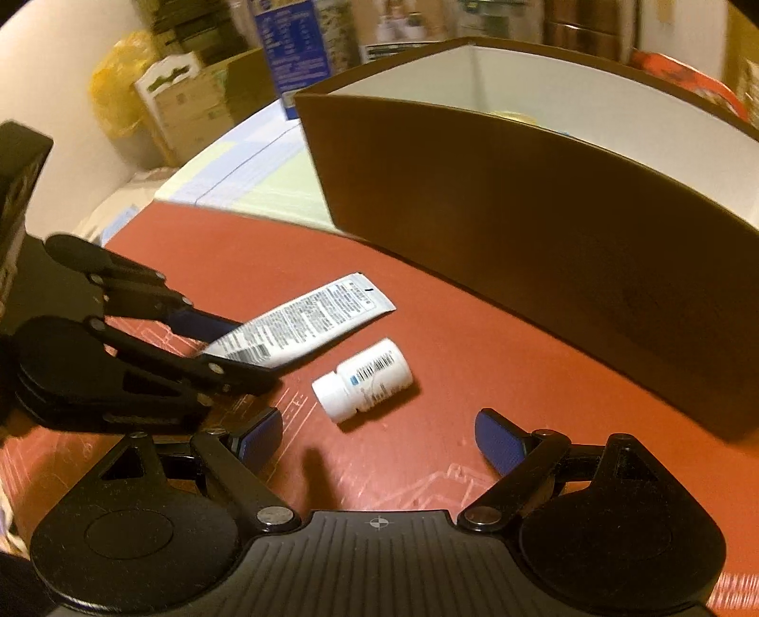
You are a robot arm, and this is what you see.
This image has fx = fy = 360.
Query: Is the small white pill bottle at (x=365, y=380) too wide to go between the gripper's fingers at their full opening of 4.9 cm? Answer in JSON.
Result: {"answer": false}
Query: If the small white pill bottle at (x=365, y=380) marks the destination, how far should the tube at (x=313, y=318) travel left/right, up/down and forward/back as the camera sees it? Measure in cm. Round it. Count right and up and forward as positive. Answer in JSON.
Result: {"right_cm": 3, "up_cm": -3, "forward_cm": -5}
